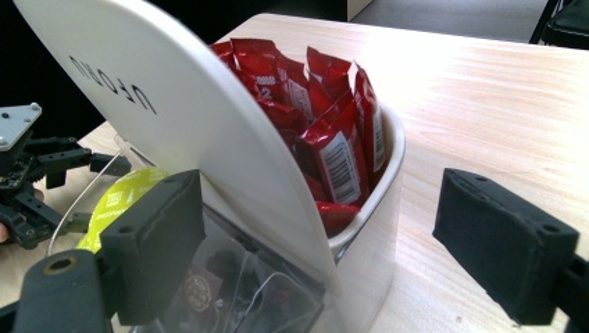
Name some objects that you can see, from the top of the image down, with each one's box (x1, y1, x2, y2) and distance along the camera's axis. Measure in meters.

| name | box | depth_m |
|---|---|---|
| red snack packet | [231, 39, 286, 104] | 0.157 |
| red snack packet | [210, 42, 236, 69] | 0.164 |
| red snack packet | [307, 47, 351, 100] | 0.125 |
| red snack packet | [276, 54, 314, 123] | 0.139 |
| red snack packet | [354, 65, 386, 189] | 0.109 |
| red snack packet | [256, 97, 307, 153] | 0.120 |
| red snack packet | [296, 103, 368, 207] | 0.105 |
| red snack packet | [315, 201, 360, 237] | 0.099 |

